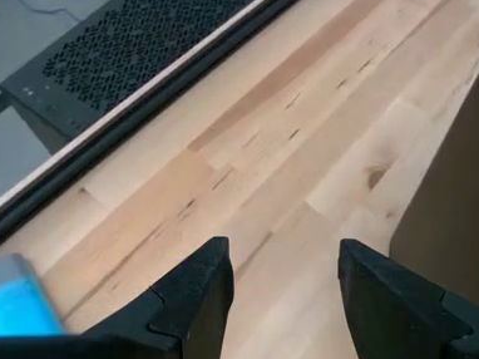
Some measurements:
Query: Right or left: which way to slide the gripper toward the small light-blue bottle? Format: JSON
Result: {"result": "left"}
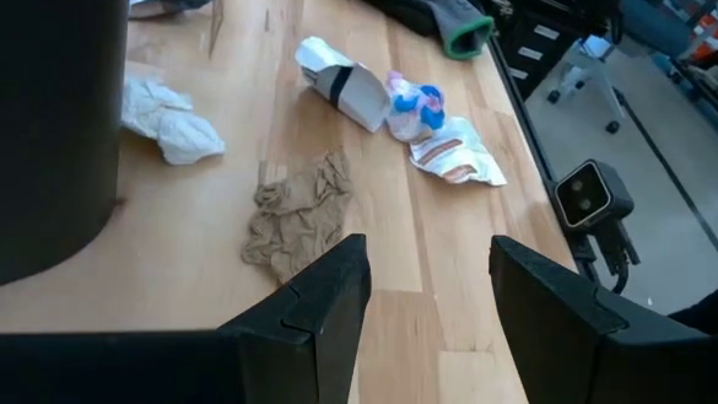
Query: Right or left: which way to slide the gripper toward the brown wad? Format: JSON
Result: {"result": "left"}
